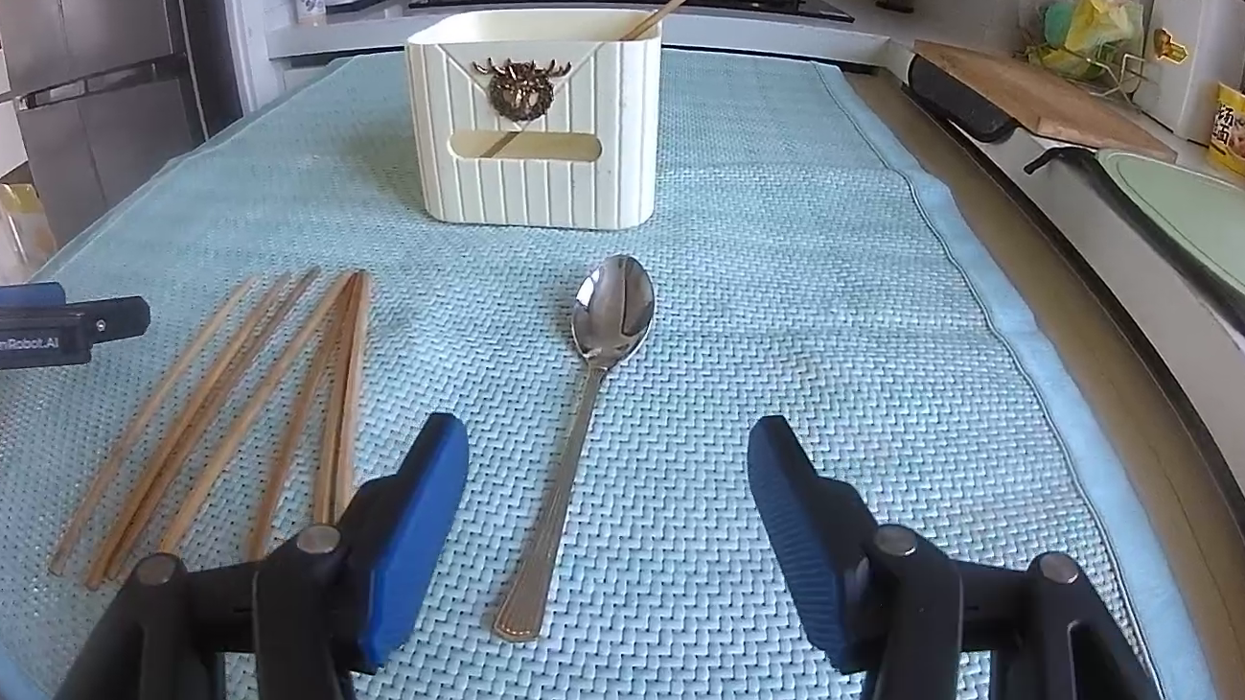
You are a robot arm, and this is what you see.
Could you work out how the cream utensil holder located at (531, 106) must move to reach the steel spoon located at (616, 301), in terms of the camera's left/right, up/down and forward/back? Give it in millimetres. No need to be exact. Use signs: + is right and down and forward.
[+49, +112, -48]
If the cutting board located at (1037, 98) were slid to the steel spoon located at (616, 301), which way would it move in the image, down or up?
down
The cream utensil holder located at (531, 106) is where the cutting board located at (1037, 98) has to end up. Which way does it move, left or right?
left
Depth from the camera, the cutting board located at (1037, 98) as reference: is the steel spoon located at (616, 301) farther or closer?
closer
